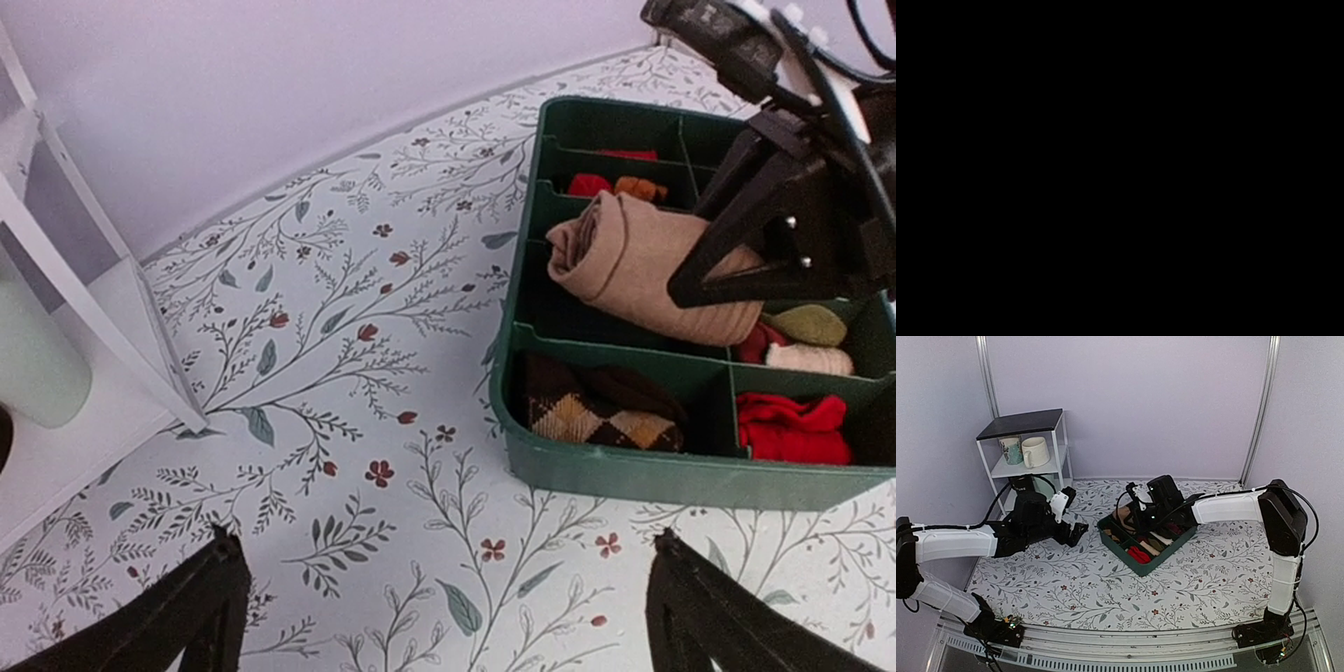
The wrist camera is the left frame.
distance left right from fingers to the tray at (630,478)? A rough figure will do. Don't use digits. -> Eighty-five millimetres right.
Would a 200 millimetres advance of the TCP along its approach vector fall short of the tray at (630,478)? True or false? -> False.
